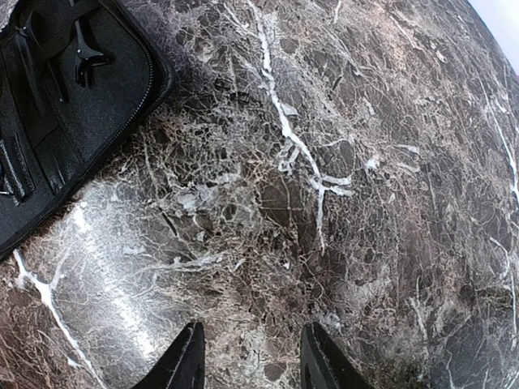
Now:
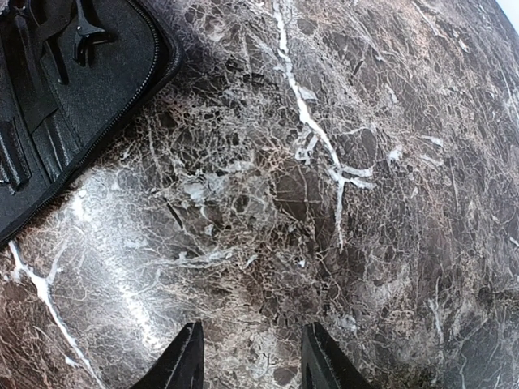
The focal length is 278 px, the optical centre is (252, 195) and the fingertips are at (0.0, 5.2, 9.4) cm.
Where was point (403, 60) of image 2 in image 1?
[380, 74]
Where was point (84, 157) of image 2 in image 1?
[86, 171]
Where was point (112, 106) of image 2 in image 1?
[111, 124]
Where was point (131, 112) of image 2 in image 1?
[129, 130]
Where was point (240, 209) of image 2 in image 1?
[229, 217]
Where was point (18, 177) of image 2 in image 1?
[22, 189]
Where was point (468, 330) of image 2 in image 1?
[451, 326]
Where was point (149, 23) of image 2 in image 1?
[143, 47]
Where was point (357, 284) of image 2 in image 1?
[339, 284]
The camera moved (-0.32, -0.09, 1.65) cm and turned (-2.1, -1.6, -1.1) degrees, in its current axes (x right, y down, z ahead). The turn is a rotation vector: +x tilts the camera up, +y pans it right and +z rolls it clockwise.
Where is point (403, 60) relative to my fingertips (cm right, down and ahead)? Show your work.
In image 1: (380, 74)
Lens distortion: too large to triangulate
Estimated depth ≈ 18.4 cm
Right of the camera ≈ 12.2 cm
Down from the camera ≈ -10.9 cm
Offset = (right, down, depth) − fingertips = (12.2, -10.9, 18.4) − (0.0, 5.2, 9.4) = (12.2, -16.1, 9.0) cm
Between the fingers? no
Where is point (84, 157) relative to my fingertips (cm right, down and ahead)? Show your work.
In image 1: (86, 171)
Lens distortion: large, but it mostly cancels out here
With the camera's turn undone = (86, 171) rotated by (2.1, 1.6, 1.1) degrees = (96, 158)
Parallax in x = 96 − 84 = 12 px
Pixels from centre = 96 − 252 = -156 px
Depth = (focal length × move right − pixels from centre × move ahead) / parallax = (278 × (-0.32) − (-156) × 1.65) / 12 = (-88.96 − (-257.4)) / 12 = 168.44 / 12 = 14.0 cm
Right of the camera ≈ -9.7 cm
Down from the camera ≈ -2.2 cm
Offset = (right, down, depth) − fingertips = (-9.7, -2.2, 14.0) − (0.0, 5.2, 9.4) = (-9.7, -7.4, 4.6) cm
Between the fingers? no
